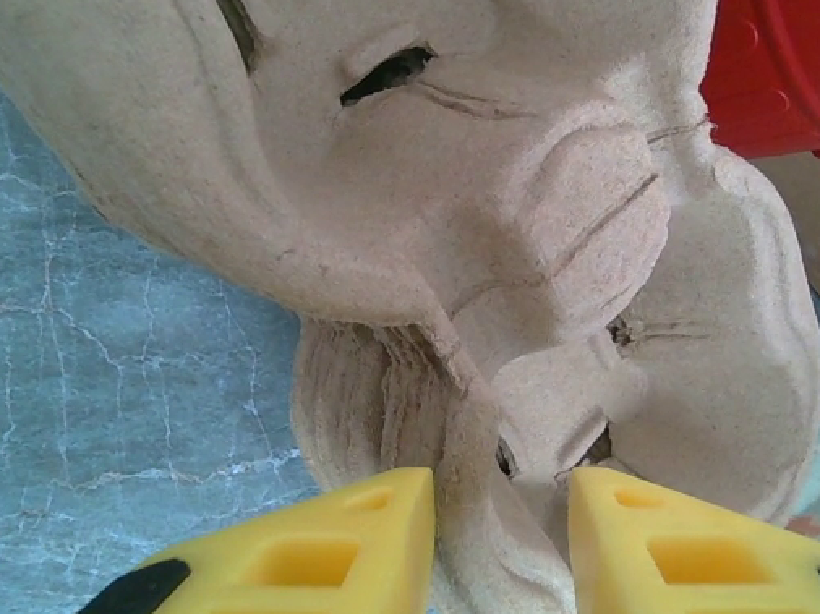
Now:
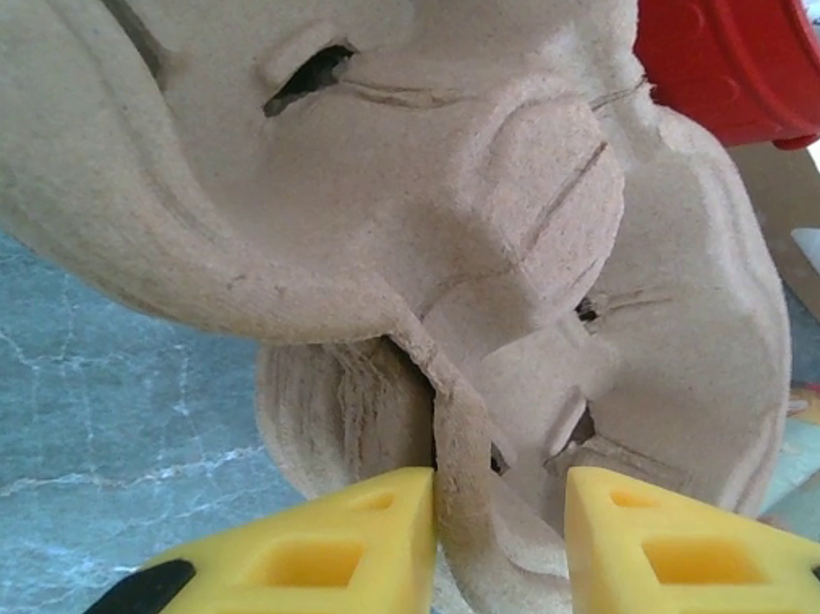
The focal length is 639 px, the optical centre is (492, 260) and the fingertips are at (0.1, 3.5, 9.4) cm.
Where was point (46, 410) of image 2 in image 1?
[129, 408]
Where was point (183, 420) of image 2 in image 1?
[253, 418]
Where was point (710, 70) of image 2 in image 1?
[762, 83]
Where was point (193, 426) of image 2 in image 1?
[261, 424]
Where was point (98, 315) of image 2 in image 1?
[175, 317]
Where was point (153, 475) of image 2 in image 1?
[225, 471]
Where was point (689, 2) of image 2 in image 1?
[745, 19]
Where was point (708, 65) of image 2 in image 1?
[761, 79]
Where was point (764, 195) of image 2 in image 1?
[796, 201]
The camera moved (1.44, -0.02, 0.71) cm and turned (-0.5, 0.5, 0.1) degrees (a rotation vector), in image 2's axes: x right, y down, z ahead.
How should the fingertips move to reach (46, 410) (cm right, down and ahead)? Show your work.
Match in image 1: (129, 408)
Lens distortion: small
Without the rotation = (129, 408) rotated by (0.5, -0.5, -0.1) degrees = (123, 404)
Disparity in x = 123 - 46 = 77 px
Pixels from centre = 123 - 492 = -369 px
Depth = (focal length · move right - pixels from centre · move ahead) / disparity = (639 · 1.44 - (-369) · 0.71) / 77 = (920.16 - (-261.99)) / 77 = 1182.15 / 77 = 15.4 cm
Right of the camera = (x - centre x) · depth / focal length = (46 - 492) · 15.4 / 639 = -10.7 cm
Down from the camera = (y - centre y) · depth / focal length = (410 - 260) · 15.4 / 639 = 3.6 cm
From the fingertips = (right, down, depth) - fingertips = (-10.7, 3.6, 15.4) - (0.1, 3.5, 9.4) = (-10.8, 0.1, 6.0) cm
Between the fingers? no
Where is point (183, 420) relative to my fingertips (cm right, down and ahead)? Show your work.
Match in image 1: (253, 418)
Lens distortion: small
Without the rotation = (253, 418) rotated by (0.5, -0.5, -0.1) degrees = (247, 413)
Disparity in x = 247 - 183 = 64 px
Pixels from centre = 247 - 492 = -245 px
Depth = (focal length · move right - pixels from centre · move ahead) / disparity = (639 · 1.44 - (-245) · 0.71) / 64 = (920.16 - (-173.95)) / 64 = 1094.11 / 64 = 17.1 cm
Right of the camera = (x - centre x) · depth / focal length = (183 - 492) · 17.1 / 639 = -8.3 cm
Down from the camera = (y - centre y) · depth / focal length = (420 - 260) · 17.1 / 639 = 4.3 cm
From the fingertips = (right, down, depth) - fingertips = (-8.3, 4.3, 17.1) - (0.1, 3.5, 9.4) = (-8.4, 0.8, 7.7) cm
Between the fingers? no
